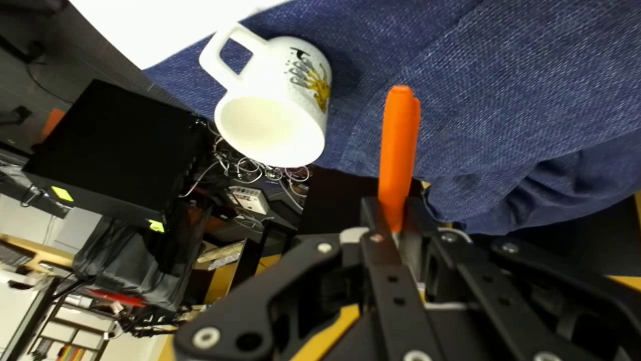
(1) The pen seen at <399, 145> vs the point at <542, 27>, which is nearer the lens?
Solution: pen seen at <399, 145>
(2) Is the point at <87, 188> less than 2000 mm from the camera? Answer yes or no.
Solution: Yes
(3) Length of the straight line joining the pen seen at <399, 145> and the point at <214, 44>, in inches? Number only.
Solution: 7.0
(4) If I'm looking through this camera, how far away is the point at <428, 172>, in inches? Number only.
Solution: 17.5
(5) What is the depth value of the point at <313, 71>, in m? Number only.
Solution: 0.290
